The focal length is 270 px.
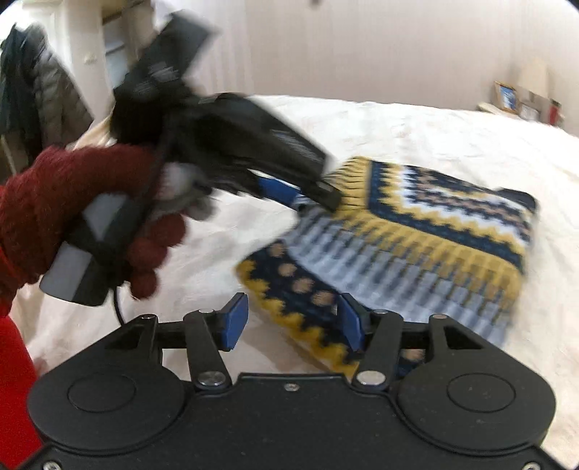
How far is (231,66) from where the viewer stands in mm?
981

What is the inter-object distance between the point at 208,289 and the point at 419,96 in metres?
1.333

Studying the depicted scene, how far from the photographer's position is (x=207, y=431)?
40 mm

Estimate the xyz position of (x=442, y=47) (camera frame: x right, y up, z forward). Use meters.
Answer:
(0.718, 0.941, 0.897)

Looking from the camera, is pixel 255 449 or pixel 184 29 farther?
pixel 184 29

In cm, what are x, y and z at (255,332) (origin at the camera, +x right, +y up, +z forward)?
(-2.8, -6.6, 18.5)

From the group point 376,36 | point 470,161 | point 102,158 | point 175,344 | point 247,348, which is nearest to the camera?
point 175,344

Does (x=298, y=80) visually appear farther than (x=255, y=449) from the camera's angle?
Yes

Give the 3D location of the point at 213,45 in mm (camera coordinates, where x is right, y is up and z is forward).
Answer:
(-359, 874, 917)

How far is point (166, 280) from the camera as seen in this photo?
230 mm

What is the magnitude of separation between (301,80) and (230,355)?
3.841 feet

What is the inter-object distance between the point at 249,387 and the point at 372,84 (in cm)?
129.7

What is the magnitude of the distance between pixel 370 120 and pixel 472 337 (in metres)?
0.466

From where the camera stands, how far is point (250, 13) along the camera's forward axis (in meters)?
0.814

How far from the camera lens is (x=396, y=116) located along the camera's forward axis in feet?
1.540

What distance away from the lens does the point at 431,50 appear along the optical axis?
915 mm

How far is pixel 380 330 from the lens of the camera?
0.268 ft

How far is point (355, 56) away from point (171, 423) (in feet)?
4.219

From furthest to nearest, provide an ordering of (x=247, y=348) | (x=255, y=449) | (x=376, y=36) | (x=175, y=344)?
(x=376, y=36) → (x=247, y=348) → (x=175, y=344) → (x=255, y=449)

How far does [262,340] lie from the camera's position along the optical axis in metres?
0.180

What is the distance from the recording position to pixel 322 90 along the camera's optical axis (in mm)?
1064

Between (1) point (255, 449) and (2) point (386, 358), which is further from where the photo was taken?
(2) point (386, 358)

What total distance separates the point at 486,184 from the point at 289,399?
36.1 centimetres
